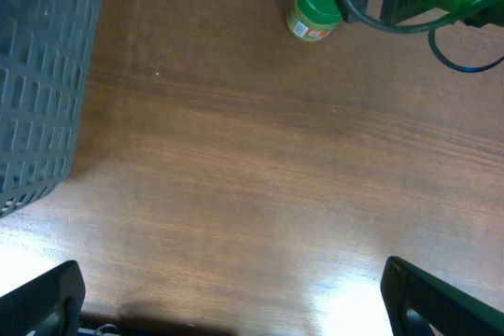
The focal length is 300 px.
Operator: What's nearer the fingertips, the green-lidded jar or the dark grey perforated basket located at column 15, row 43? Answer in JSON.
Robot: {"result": "dark grey perforated basket"}
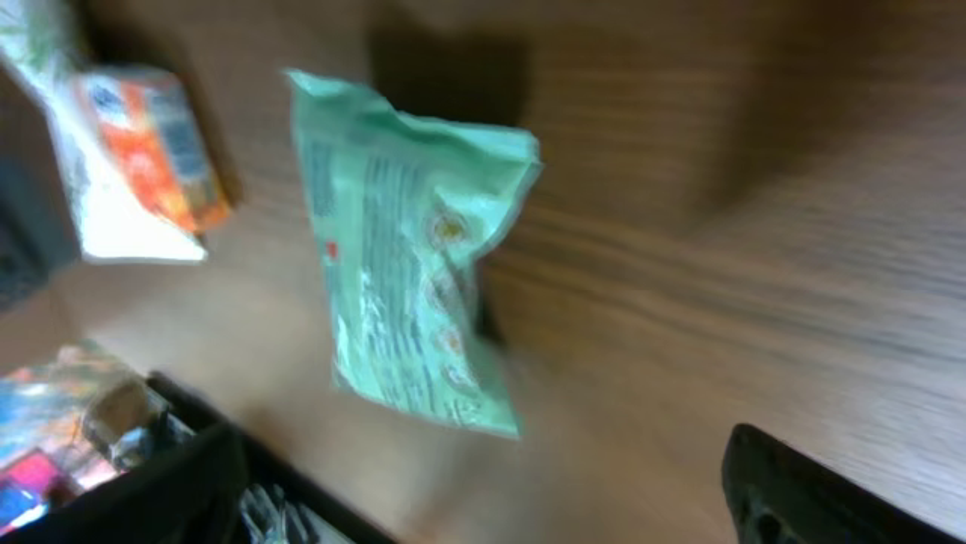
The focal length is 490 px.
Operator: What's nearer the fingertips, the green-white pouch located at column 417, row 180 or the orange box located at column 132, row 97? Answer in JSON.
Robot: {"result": "green-white pouch"}
